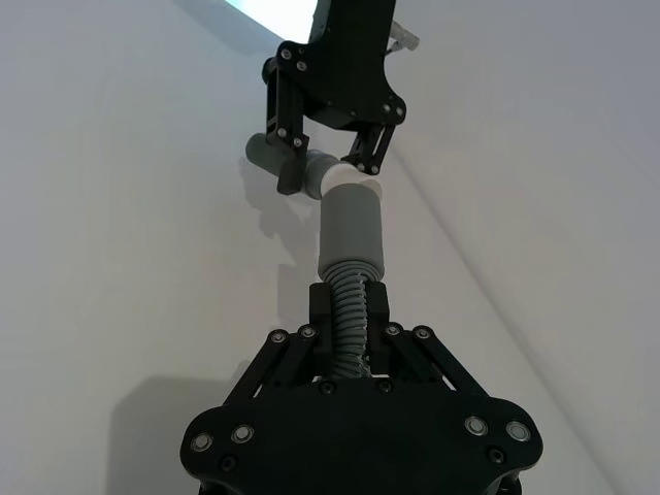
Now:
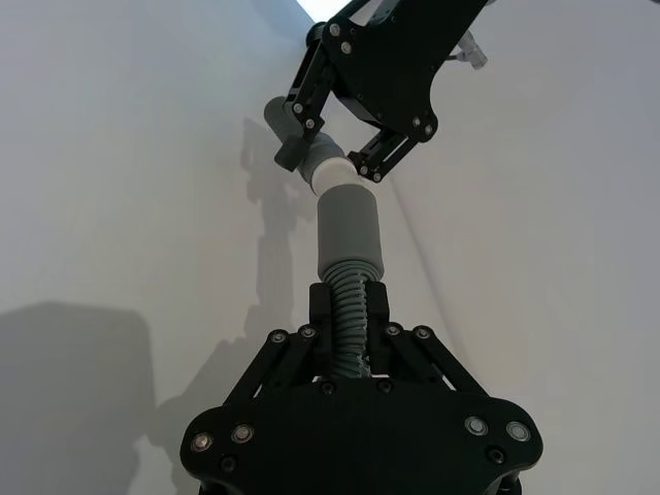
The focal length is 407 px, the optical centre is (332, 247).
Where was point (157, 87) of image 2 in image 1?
[158, 159]
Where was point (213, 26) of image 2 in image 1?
[202, 91]
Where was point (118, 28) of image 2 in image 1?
[115, 117]
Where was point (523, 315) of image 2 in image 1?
[574, 290]
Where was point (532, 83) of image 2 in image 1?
[524, 56]
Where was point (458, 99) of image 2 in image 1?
[455, 92]
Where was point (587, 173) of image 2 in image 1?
[604, 130]
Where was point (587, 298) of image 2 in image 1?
[639, 258]
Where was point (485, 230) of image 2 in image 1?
[513, 213]
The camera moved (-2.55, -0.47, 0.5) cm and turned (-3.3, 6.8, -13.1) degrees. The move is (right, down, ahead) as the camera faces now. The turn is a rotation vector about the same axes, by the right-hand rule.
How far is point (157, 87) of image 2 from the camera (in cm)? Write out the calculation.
Match in image 1: (158, 159)
Lens distortion: small
Without the rotation = (158, 159) rotated by (3.3, -6.8, 13.1) degrees = (124, 82)
Parallax in x = 124 - 157 = -33 px
Pixels from centre = 124 - 332 = -208 px
Depth = (focal length * move right - pixels from centre * move ahead) / parallax = (407 * (-2.55) - (-208) * 0.5) / (-33) = (-1037.85 - (-104)) / (-33) = -933.85 / (-33) = 28.3 cm
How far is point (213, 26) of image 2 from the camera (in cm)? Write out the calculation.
Match in image 1: (202, 91)
Lens distortion: small
Without the rotation = (202, 91) rotated by (3.3, -6.8, 13.1) degrees = (188, 23)
Parallax in x = 188 - 213 = -25 px
Pixels from centre = 188 - 332 = -144 px
Depth = (focal length * move right - pixels from centre * move ahead) / parallax = (407 * (-2.55) - (-144) * 0.5) / (-25) = (-1037.85 - (-72)) / (-25) = -965.85 / (-25) = 38.6 cm
